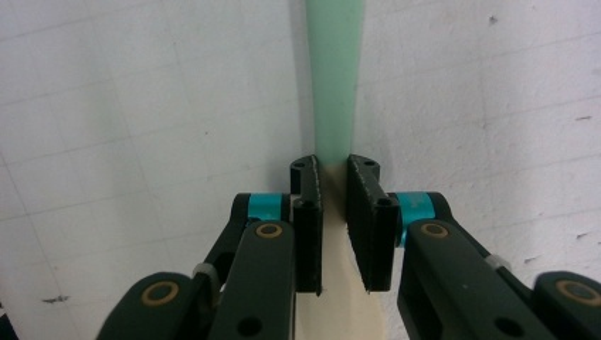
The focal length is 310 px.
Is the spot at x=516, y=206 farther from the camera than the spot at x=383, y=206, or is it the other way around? the spot at x=516, y=206
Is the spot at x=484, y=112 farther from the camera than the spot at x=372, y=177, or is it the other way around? the spot at x=484, y=112
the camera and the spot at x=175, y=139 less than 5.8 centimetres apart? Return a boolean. false
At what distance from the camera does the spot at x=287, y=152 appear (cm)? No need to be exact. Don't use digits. eleven centimetres
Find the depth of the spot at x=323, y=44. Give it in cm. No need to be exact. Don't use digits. ten centimetres
